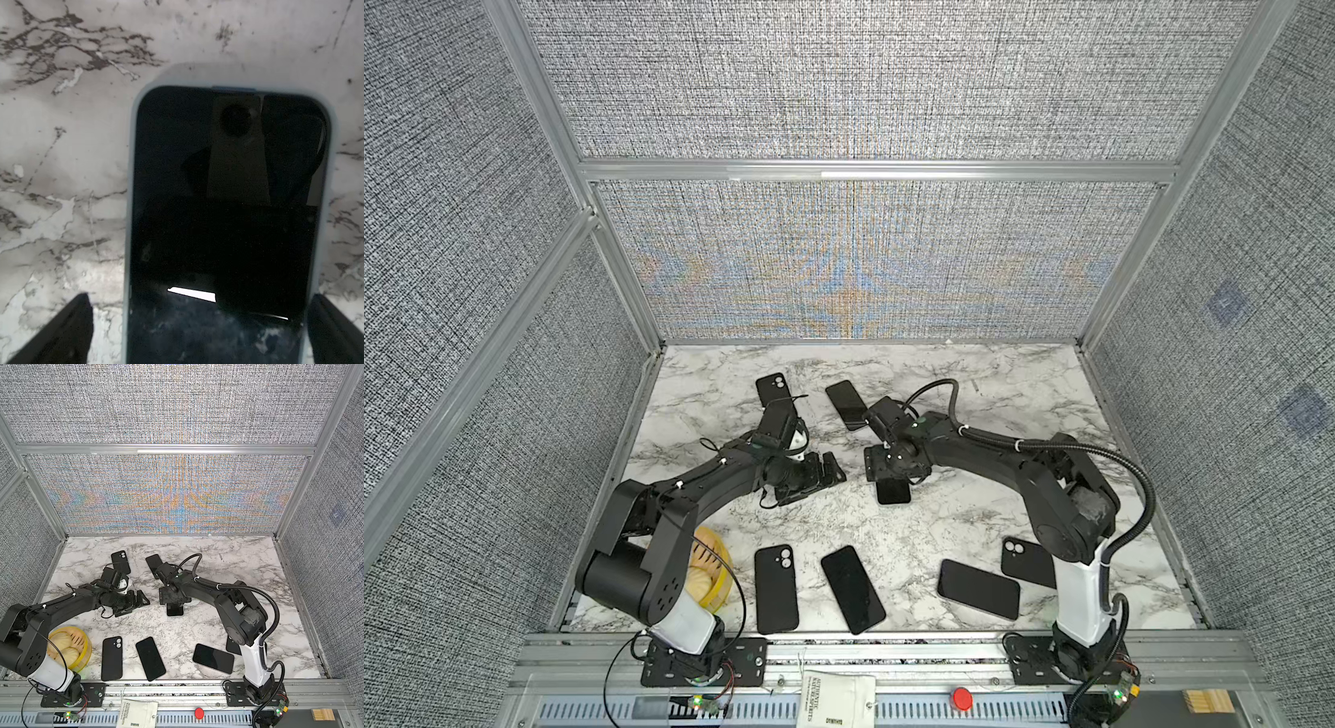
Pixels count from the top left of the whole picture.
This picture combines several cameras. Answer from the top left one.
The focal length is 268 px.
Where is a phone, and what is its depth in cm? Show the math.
Pixel: (227, 197)
Opposite edges: (126, 244), (317, 254)
Size in the image = √((317 - 126)² + (254 - 244)²) = 191 px
Real size ≈ 7.3 cm
Distance = focal length · real size / size in the image = 268 · 7.3 / 191 = 10.2 cm
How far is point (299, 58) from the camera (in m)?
0.10
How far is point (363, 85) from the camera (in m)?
0.10
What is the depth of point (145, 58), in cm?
10.6
